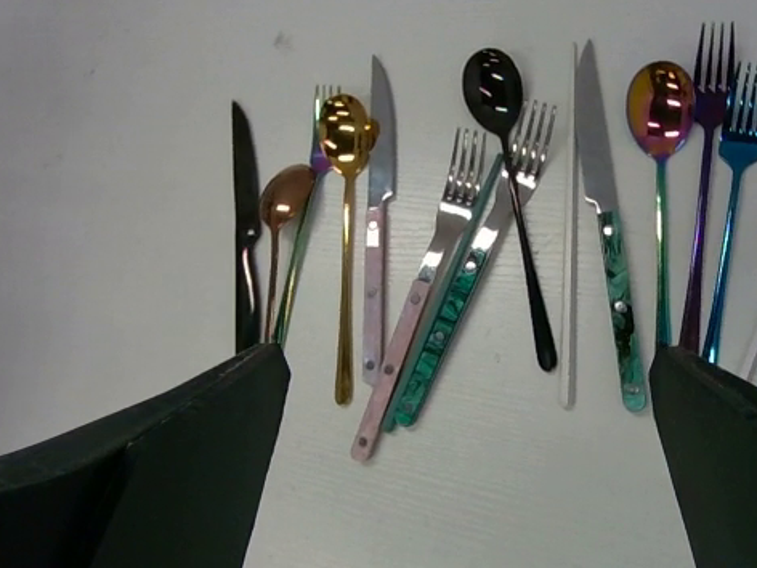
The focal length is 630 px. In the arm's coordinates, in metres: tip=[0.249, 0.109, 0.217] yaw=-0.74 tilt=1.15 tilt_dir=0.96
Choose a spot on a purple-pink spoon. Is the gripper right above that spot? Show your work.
Purple-pink spoon: pixel (659, 105)
Going straight down, the gripper lands at: (585, 409)
Offset right in the picture: about 0.054 m
Offset up in the picture: about 0.167 m
Picture right, in the arm's axes = (cos(yaw), sin(yaw)) = (cos(-0.74), sin(-0.74)) = (0.738, -0.674)
Picture up, in the arm's axes = (-sin(yaw), cos(yaw)) = (0.674, 0.738)
Move = offset right * picture right + offset up * picture up = 0.054 * (0.738, -0.674) + 0.167 * (0.674, 0.738) = (0.152, 0.087) m
Goal = tip + move = (0.249, 0.109) + (0.152, 0.087) = (0.401, 0.196) m
Distance to move = sqrt(0.152^2 + 0.087^2) = 0.175 m
Lined up (within 0.02 m)? 0.175 >= 0.02, so no
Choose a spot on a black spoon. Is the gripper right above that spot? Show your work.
Black spoon: pixel (493, 89)
Going straight down, the gripper lands at: (585, 409)
Offset right in the picture: about -0.044 m
Offset up in the picture: about 0.198 m
Picture right, in the arm's axes = (cos(yaw), sin(yaw)) = (cos(-0.74), sin(-0.74)) = (0.738, -0.674)
Picture up, in the arm's axes = (-sin(yaw), cos(yaw)) = (0.674, 0.738)
Move = offset right * picture right + offset up * picture up = -0.044 * (0.738, -0.674) + 0.198 * (0.674, 0.738) = (0.101, 0.176) m
Goal = tip + move = (0.249, 0.109) + (0.101, 0.176) = (0.350, 0.285) m
Distance to move = sqrt(0.101^2 + 0.176^2) = 0.203 m
Lined up (within 0.02 m)? 0.203 >= 0.02, so no
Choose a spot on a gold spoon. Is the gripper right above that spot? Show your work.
Gold spoon: pixel (344, 130)
Going straight down, the gripper lands at: (585, 409)
Offset right in the picture: about -0.147 m
Offset up in the picture: about 0.185 m
Picture right, in the arm's axes = (cos(yaw), sin(yaw)) = (cos(-0.74), sin(-0.74)) = (0.738, -0.674)
Picture up, in the arm's axes = (-sin(yaw), cos(yaw)) = (0.674, 0.738)
Move = offset right * picture right + offset up * picture up = -0.147 * (0.738, -0.674) + 0.185 * (0.674, 0.738) = (0.016, 0.236) m
Goal = tip + move = (0.249, 0.109) + (0.016, 0.236) = (0.265, 0.345) m
Distance to move = sqrt(0.016^2 + 0.236^2) = 0.237 m
Lined up (within 0.02 m)? 0.237 >= 0.02, so no
